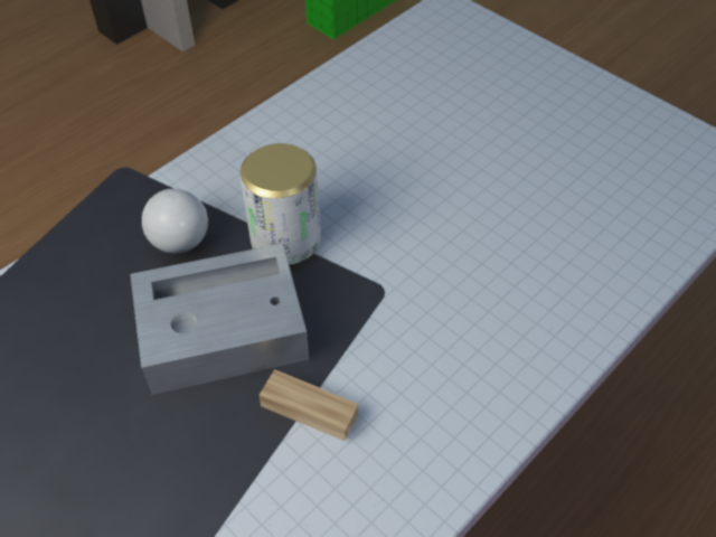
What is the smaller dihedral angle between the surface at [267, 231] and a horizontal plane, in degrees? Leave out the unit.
90
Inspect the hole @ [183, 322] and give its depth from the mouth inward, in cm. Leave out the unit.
1
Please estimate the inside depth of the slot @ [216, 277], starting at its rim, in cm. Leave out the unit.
3
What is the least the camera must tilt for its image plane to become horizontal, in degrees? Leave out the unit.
38
